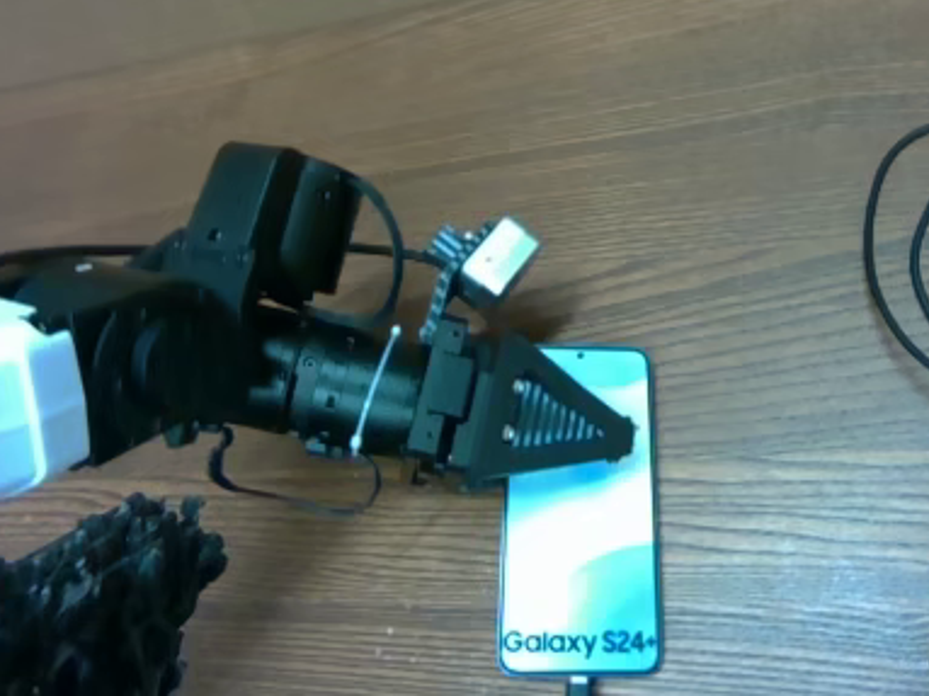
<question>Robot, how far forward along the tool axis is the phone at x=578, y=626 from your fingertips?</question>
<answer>196 millimetres ahead.</answer>
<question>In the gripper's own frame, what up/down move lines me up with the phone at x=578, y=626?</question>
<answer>It's 246 millimetres down in the gripper's frame.</answer>
